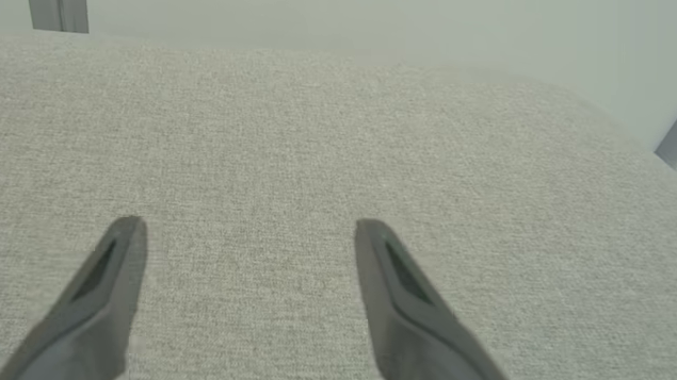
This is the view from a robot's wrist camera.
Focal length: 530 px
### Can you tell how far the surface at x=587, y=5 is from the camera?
79.7 cm

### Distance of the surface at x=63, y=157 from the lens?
24.6 cm

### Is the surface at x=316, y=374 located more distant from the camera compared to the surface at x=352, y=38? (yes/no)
no

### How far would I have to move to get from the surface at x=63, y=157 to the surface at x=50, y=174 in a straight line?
1.5 cm

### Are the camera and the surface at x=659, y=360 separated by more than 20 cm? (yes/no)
yes

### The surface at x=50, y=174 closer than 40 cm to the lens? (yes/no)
yes

